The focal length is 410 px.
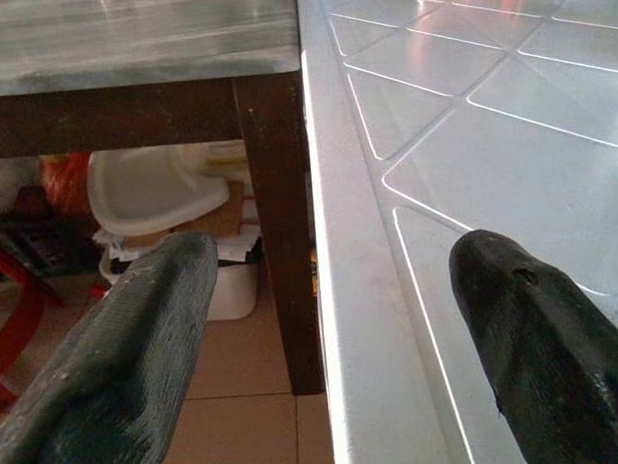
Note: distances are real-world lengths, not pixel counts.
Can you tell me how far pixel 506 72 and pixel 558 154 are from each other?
0.363 ft

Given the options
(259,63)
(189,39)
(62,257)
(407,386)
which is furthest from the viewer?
(62,257)

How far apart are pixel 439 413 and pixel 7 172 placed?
1.19m

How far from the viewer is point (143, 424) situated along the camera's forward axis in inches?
2.47

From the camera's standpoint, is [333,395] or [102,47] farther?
[102,47]

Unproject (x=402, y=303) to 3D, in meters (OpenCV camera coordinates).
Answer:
(0.031, 0.024, 0.133)

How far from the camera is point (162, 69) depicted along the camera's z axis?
33.7 cm

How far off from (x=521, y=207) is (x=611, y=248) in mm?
35

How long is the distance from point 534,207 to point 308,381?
724 millimetres

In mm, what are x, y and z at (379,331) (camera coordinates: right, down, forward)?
(22, 31, 125)

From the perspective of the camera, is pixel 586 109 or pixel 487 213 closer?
pixel 487 213

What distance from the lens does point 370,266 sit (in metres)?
0.15

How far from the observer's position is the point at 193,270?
0.279 ft

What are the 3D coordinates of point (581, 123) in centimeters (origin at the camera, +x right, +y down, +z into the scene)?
(15.0, -6.0, 21.9)

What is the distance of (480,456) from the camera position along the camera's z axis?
0.10m

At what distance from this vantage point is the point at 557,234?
0.15 metres

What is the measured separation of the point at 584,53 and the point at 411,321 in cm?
29.2

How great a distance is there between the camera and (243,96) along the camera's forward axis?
365 millimetres

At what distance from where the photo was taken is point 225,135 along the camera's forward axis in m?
0.41

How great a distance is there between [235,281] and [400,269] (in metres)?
0.78

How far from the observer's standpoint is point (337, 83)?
28.2 centimetres

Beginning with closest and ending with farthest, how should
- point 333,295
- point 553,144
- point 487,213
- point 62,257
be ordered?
point 333,295 < point 487,213 < point 553,144 < point 62,257

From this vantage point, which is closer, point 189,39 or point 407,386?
point 407,386
